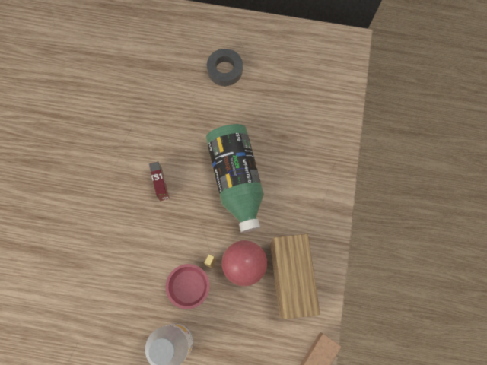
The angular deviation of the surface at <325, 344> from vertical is 90 degrees.
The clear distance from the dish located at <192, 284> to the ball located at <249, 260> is 2.6 centimeters.
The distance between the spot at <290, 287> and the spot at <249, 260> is 6.8 centimeters.
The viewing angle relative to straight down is 15 degrees.
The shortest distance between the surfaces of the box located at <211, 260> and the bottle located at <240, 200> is 5.4 centimeters.
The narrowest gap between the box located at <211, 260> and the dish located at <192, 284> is 0.8 centimeters.
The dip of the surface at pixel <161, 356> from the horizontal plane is 0 degrees.
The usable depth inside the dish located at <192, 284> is 1.5 centimeters.
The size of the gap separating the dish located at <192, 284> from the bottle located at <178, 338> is 2.2 centimeters.
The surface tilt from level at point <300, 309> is 0 degrees.
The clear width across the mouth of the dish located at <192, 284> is 5.7 centimeters.
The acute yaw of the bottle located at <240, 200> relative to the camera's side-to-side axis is 76 degrees.
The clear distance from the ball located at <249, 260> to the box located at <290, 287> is 1.1 centimeters.
